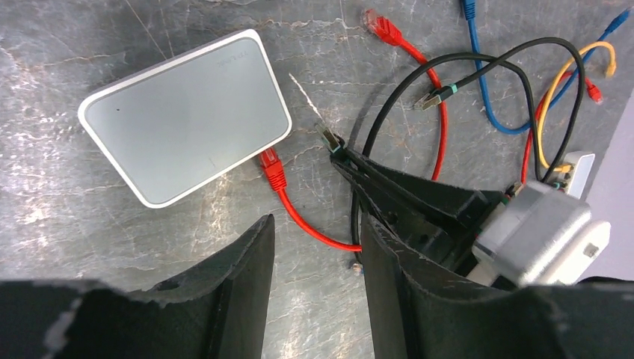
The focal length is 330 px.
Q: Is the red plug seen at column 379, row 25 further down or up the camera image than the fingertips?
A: Up
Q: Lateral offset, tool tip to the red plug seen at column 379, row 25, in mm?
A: 47 mm to the right
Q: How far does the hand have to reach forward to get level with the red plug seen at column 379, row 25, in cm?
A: Roughly 17 cm
